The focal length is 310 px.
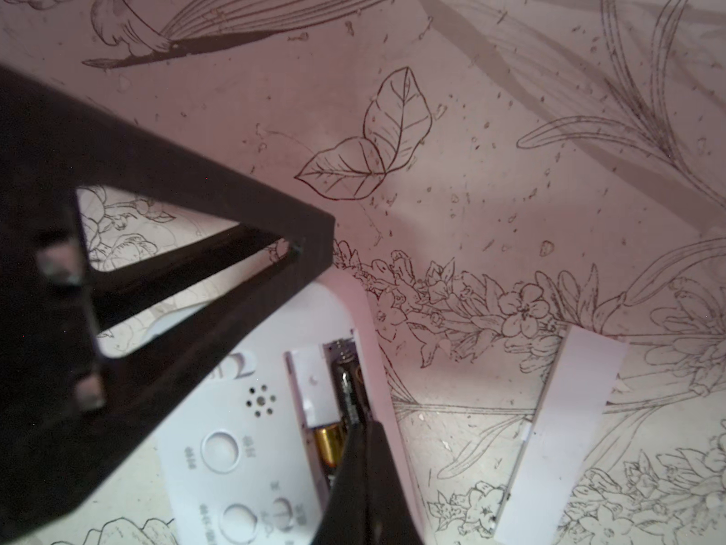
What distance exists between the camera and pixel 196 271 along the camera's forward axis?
0.102 meters

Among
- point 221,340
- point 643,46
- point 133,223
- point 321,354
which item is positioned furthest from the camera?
point 133,223

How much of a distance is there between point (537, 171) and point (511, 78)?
0.124 ft

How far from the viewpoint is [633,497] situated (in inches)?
5.20

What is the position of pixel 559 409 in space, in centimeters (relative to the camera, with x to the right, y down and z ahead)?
(8.3, 5.4, 13.0)

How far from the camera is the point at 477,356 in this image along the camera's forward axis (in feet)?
0.445

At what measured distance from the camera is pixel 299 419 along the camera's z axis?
97 mm

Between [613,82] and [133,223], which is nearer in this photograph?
[613,82]

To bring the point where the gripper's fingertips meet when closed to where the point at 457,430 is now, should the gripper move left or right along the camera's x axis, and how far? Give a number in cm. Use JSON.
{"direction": "right", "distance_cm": 4.1}

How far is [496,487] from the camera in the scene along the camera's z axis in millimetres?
138

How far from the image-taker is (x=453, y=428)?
0.455 ft

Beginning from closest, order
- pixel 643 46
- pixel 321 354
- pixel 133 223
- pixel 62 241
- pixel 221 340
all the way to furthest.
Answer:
pixel 62 241
pixel 221 340
pixel 321 354
pixel 643 46
pixel 133 223

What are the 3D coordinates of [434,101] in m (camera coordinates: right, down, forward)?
(0.031, -0.069, 0.131)

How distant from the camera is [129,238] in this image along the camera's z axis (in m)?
0.150

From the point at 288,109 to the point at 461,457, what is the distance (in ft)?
0.546

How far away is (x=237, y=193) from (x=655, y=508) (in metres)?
0.199

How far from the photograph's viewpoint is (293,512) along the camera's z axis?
0.099 meters

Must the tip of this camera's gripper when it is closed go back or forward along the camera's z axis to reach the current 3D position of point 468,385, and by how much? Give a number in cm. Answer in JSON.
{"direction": "forward", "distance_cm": 4.1}

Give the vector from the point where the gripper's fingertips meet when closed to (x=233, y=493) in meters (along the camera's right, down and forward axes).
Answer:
(-0.043, 0.018, 0.005)

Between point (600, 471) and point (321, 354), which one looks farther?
point (600, 471)

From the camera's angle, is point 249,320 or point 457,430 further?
point 457,430

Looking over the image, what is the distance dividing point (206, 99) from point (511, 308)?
165 mm

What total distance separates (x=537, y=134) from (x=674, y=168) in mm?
56

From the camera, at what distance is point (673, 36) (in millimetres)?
120

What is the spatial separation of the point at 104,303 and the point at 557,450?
175 mm

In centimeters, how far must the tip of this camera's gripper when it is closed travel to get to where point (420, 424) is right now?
5.3

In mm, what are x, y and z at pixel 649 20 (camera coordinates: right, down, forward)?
(115, -94, 120)
